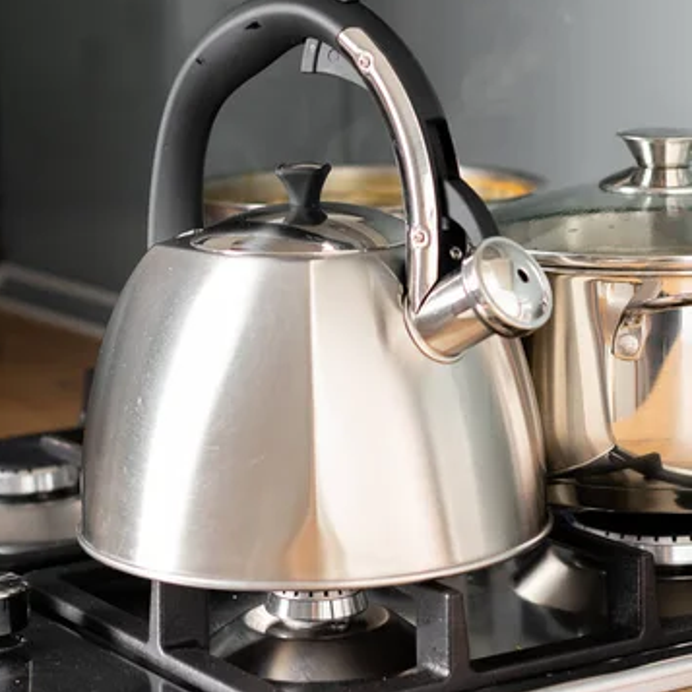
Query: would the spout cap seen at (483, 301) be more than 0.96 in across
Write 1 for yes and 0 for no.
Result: 1
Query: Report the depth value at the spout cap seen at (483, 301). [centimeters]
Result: It's roughly 135.8 cm from the lens.
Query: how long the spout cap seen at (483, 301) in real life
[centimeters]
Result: About 6.3 cm, I think.
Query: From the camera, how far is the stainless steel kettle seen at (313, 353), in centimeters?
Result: About 139.2 cm.
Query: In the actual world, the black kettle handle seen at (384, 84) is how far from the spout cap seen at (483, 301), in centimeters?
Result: 11.6 cm
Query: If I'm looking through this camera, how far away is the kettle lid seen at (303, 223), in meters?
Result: 1.458 m from the camera.
